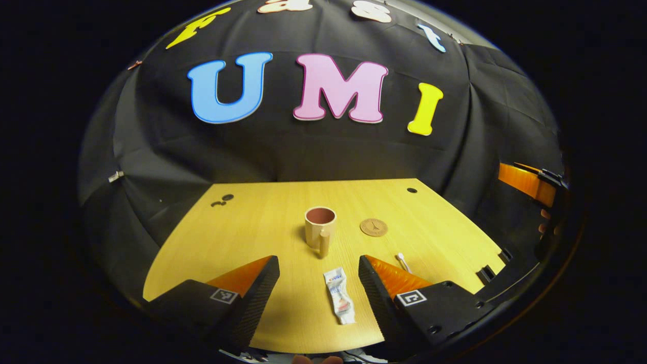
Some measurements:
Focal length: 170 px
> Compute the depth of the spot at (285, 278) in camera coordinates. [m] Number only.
0.295
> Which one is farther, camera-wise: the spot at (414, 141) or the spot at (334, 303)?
spot at (414, 141)
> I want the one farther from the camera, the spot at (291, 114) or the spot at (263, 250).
spot at (291, 114)
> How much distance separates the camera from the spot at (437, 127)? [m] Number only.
0.642
